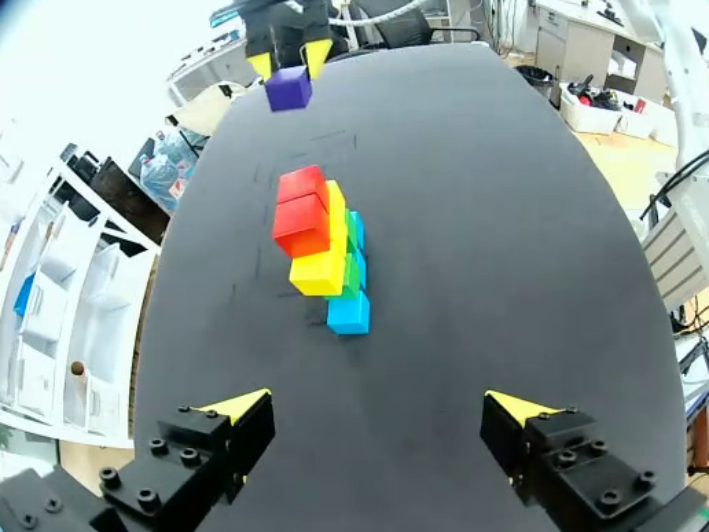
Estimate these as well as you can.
At what distance from the camera does the held purple cube @ (x=287, y=87) appear? 19.4 centimeters.
At what distance from the camera does the spot at pixel (x=537, y=290) appear? 23.2 centimeters.
At what distance from the camera does the spot at pixel (x=569, y=134) appear? 31.9 centimeters.
At what distance from the camera does the spot at pixel (x=547, y=428) appear? 5.7 centimeters.
At what distance from the camera does the spot at pixel (x=363, y=204) appear? 33.6 centimeters.
At what distance from the camera does the spot at pixel (x=158, y=270) appear? 39.5 centimeters.
